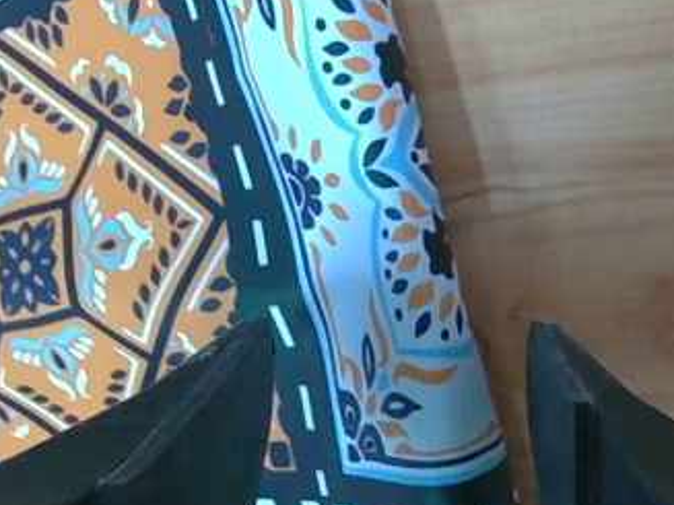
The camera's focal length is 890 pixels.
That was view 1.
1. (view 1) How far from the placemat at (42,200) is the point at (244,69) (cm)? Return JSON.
{"answer_cm": 6.5}
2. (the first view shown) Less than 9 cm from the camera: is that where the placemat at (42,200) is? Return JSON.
{"answer": false}
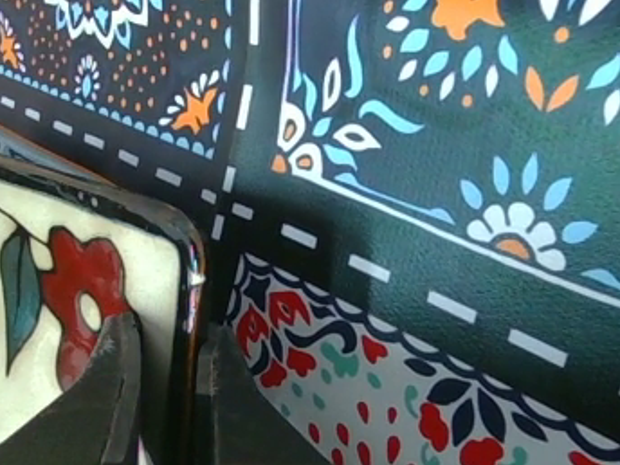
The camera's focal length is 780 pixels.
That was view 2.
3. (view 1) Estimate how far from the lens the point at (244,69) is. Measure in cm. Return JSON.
{"answer_cm": 15.6}
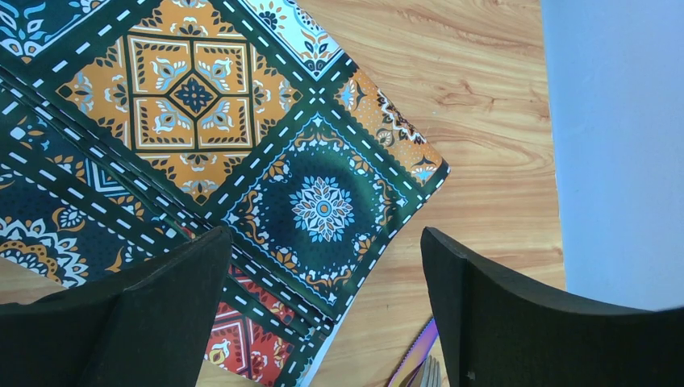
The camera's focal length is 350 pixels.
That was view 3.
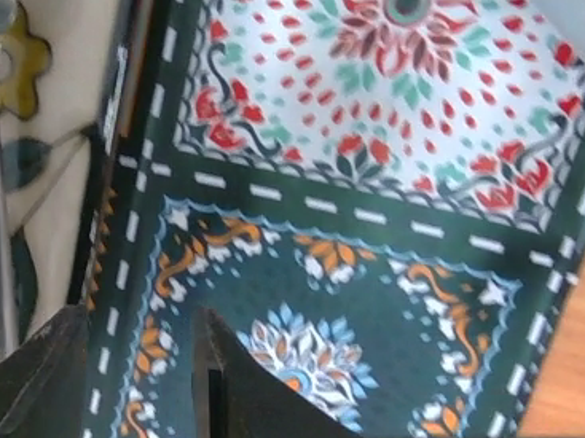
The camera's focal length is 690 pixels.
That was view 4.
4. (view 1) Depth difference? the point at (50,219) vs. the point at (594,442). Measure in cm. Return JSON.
{"answer_cm": 10.3}
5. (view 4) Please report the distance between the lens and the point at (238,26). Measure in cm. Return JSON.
{"answer_cm": 19.0}
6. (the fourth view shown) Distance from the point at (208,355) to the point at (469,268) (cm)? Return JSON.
{"answer_cm": 11.5}
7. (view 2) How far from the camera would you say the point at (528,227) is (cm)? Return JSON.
{"answer_cm": 11.3}
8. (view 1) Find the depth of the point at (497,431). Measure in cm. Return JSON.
{"answer_cm": 14.6}
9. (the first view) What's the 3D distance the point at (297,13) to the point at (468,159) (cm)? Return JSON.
{"answer_cm": 3.7}
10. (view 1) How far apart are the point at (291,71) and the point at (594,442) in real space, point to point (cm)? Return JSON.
{"answer_cm": 8.3}
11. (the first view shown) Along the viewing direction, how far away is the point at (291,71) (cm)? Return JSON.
{"answer_cm": 14.8}
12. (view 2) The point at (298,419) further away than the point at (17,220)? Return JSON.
{"answer": false}
